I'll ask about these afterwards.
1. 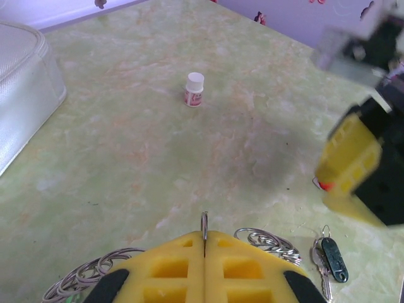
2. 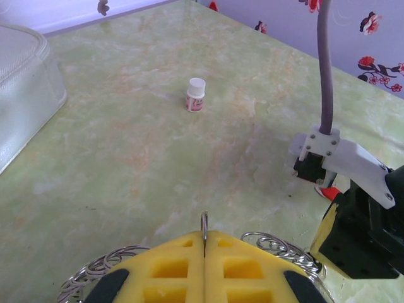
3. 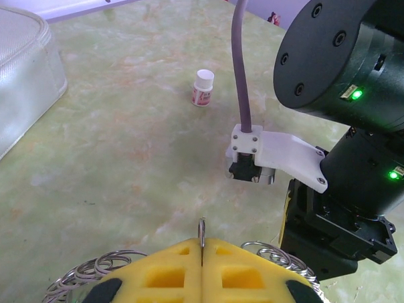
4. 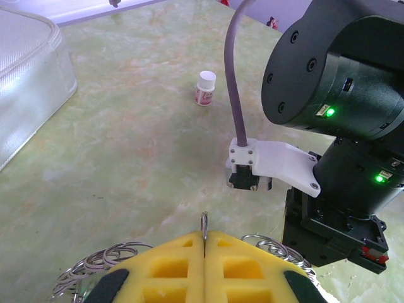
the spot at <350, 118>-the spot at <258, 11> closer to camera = The spot at <350, 118>
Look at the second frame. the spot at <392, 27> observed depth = 535 mm
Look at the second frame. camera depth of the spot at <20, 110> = 296 mm
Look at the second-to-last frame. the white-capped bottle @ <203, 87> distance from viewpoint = 387 mm
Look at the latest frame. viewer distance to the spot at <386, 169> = 158 mm
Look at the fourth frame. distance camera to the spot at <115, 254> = 248 mm
